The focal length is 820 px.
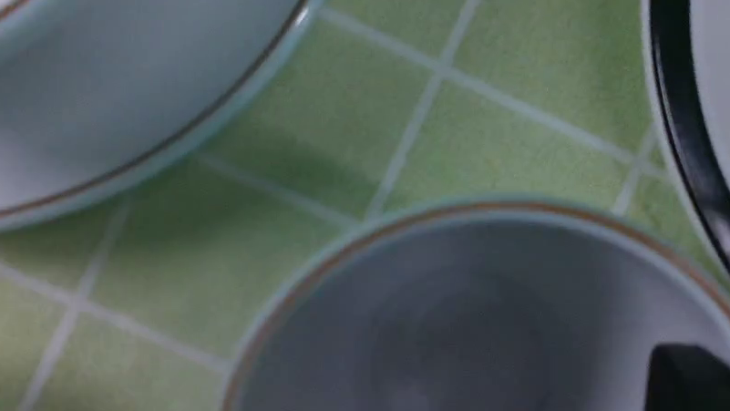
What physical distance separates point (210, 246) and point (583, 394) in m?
0.076

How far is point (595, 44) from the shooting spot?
16.1cm

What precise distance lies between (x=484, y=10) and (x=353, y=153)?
3.8 cm

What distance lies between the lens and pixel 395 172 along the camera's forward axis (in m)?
0.162

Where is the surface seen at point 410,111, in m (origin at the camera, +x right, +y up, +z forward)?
(0.009, 0.018, 0.161)

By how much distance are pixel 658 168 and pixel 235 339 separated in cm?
9.0

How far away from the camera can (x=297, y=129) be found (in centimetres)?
16.2

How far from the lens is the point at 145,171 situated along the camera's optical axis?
0.538 feet

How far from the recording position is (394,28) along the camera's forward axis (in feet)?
0.532

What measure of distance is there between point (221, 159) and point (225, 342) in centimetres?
3.6

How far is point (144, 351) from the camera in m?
0.163

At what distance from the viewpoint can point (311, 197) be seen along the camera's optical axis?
6.39 inches

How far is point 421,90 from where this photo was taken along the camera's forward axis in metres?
0.161

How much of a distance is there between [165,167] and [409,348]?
2.33 inches

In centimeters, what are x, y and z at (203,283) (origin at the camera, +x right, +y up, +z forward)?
(-3.1, -1.5, 16.3)

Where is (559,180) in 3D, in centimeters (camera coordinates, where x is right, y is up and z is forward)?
(3.9, 0.5, 16.2)

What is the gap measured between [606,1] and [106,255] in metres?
0.110

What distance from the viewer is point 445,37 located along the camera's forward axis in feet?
0.530
